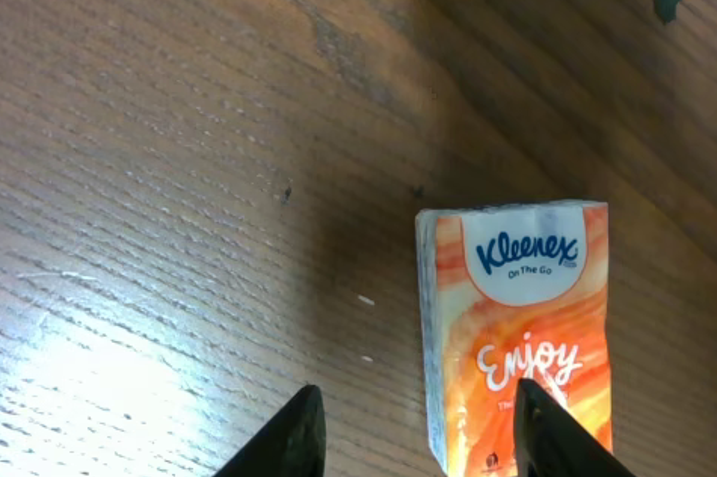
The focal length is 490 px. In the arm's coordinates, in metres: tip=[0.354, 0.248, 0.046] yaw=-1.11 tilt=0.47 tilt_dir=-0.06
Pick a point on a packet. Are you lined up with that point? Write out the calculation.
Packet: pixel (512, 258)
Where the gripper would land: (365, 359)
Offset right in the image ≈ 0.034 m
Offset up in the image ≈ 0.031 m
Image right, in the arm's axes = (cos(yaw), sin(yaw)) = (cos(-1.11), sin(-1.11)) = (0.445, -0.896)
Image up, in the arm's axes = (-sin(yaw), cos(yaw)) = (0.896, 0.445)
Move = offset right × image right + offset up × image up = 0.034 × (0.445, -0.896) + 0.031 × (0.896, 0.445) = (0.043, -0.017) m
Goal = tip + move = (0.354, 0.248) + (0.043, -0.017) = (0.397, 0.231) m
Distance to move = √(0.043² + (-0.017)²) = 0.046 m
Lined up (within 0.02 m)? 0.046 ≥ 0.02, so no
